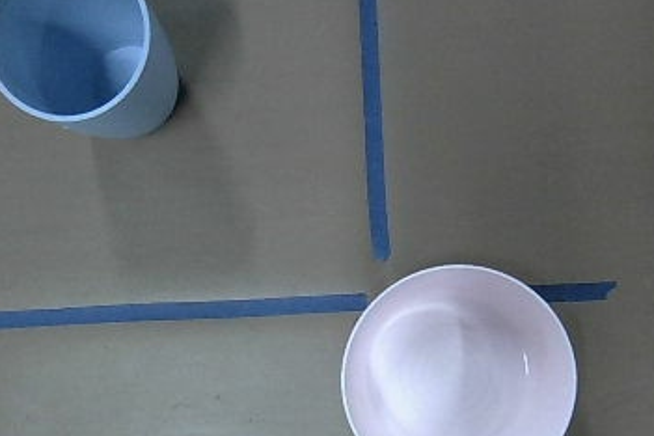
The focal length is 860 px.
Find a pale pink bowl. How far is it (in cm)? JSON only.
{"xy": [457, 381], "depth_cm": 48.3}
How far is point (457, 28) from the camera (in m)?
0.48
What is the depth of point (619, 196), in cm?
47.7
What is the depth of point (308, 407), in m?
0.49
